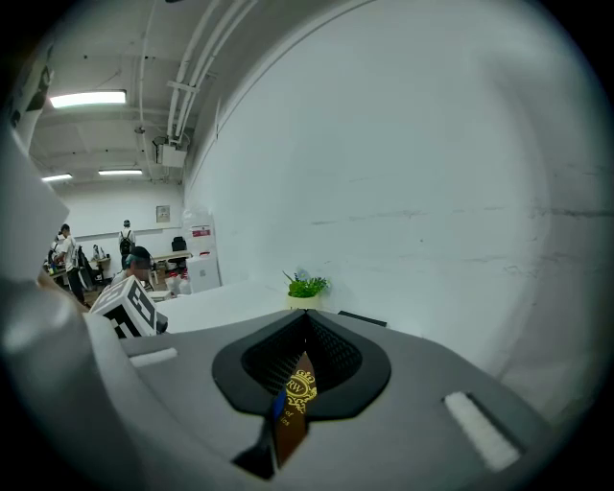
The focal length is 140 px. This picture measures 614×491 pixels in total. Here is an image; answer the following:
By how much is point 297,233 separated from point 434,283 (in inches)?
18.11

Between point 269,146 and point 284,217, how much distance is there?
378 millimetres

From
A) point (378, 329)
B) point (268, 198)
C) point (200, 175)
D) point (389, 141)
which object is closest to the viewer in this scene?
point (378, 329)

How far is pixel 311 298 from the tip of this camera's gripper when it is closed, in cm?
36.1

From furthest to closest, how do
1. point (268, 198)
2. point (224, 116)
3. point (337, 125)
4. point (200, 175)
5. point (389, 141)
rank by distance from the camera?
1. point (200, 175)
2. point (224, 116)
3. point (268, 198)
4. point (337, 125)
5. point (389, 141)

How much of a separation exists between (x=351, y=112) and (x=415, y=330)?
26.24 inches

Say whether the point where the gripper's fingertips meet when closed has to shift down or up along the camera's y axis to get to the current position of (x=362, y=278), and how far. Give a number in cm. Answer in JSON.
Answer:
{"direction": "down", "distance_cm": 6.1}

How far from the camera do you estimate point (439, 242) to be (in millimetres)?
266

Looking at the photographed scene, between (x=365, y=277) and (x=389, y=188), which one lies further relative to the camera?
(x=365, y=277)

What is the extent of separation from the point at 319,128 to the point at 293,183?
9.00 inches

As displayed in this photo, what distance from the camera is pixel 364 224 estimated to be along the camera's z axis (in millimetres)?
387

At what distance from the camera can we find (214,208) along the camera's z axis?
1.27 metres

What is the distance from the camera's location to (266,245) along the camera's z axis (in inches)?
27.77

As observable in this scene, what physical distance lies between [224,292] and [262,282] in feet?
0.70

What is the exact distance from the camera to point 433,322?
27.5 centimetres

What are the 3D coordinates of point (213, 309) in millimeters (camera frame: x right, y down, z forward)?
(-394, 288, 506)

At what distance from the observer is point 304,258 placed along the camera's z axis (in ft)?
1.79

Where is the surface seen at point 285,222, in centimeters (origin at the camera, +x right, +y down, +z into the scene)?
(-9.5, -7.1, 59.3)

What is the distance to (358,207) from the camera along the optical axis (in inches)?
15.41

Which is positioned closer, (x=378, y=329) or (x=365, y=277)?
(x=378, y=329)

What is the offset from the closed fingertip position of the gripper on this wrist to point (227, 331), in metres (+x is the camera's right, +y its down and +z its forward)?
(-0.040, 0.001, -0.036)

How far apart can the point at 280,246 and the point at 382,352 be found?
1.957ft

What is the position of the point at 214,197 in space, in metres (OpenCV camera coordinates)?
(-0.926, -0.423, 1.252)

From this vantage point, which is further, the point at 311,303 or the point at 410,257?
the point at 311,303

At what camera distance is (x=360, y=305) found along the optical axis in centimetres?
41.2

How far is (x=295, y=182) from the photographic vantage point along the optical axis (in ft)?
1.76

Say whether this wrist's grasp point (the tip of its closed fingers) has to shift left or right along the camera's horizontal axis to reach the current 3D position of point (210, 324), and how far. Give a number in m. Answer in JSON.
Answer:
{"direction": "left", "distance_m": 0.331}
